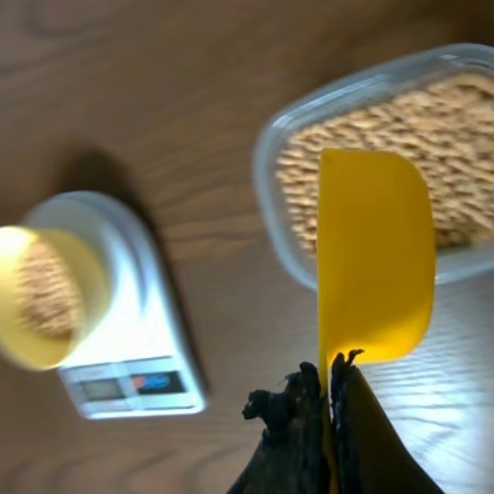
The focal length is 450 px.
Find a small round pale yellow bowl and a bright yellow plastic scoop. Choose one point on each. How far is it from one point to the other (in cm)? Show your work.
Small round pale yellow bowl: pixel (37, 351), depth ≈ 37.8 cm
Bright yellow plastic scoop: pixel (376, 247), depth ≈ 11.5 cm
Offset in the image plane ≈ 26.8 cm
Depth offset = 37.8 − 11.5 = 26.3 cm
Straight-line distance = √(offset in the image plane² + depth offset²) = √(26.8² + 26.3²) = 37.5 cm
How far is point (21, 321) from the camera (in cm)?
39.0
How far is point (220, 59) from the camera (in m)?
0.341
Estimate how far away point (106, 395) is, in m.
0.439
